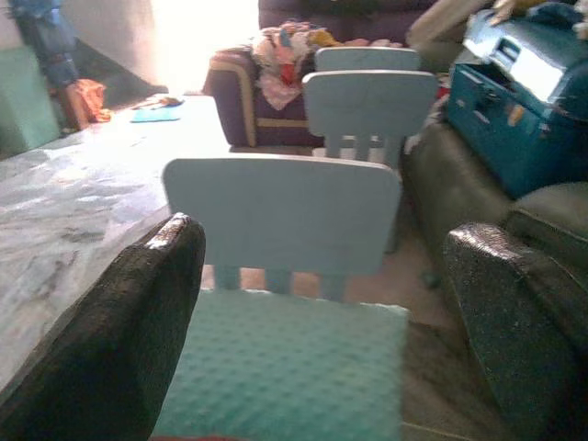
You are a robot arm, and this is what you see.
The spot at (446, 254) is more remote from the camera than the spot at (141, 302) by 3.8 centimeters.
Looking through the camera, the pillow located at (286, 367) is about 46.9 centimeters away.
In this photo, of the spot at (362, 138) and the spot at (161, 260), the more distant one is the spot at (362, 138).
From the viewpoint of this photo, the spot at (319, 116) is 108.4 centimeters away.
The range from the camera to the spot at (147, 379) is 6.8 centimeters.
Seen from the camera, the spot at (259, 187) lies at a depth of 58.3 centimeters.
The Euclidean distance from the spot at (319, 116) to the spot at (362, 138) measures 15.4 centimeters.
